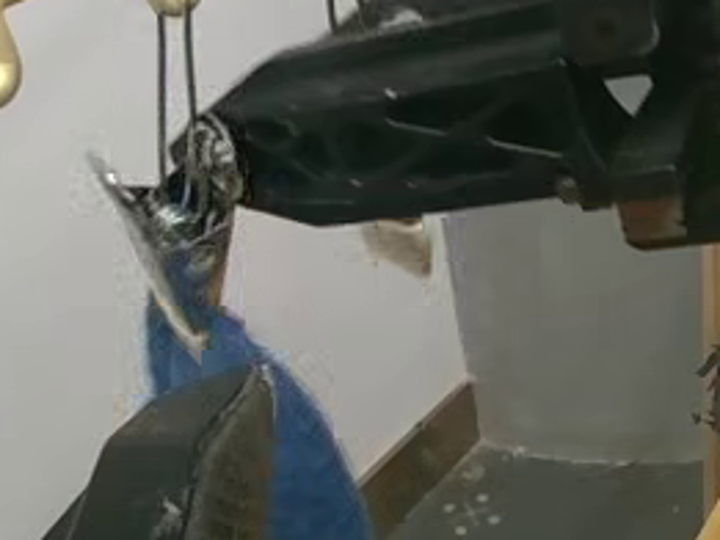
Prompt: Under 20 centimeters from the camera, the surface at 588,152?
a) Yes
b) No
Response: a

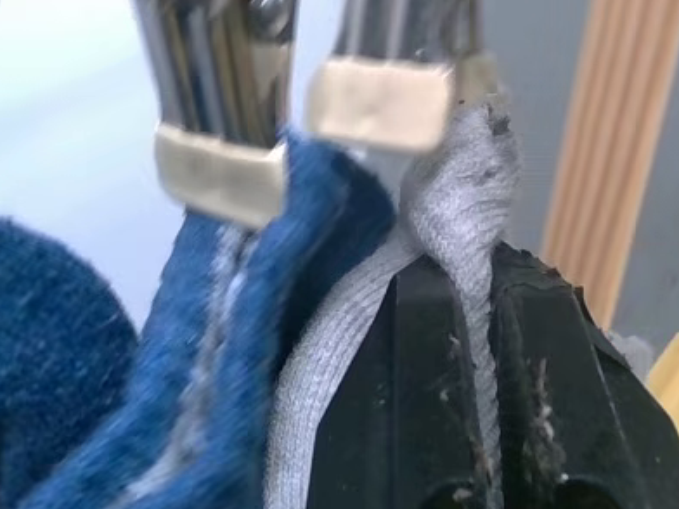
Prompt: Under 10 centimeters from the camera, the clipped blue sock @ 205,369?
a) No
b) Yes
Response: b

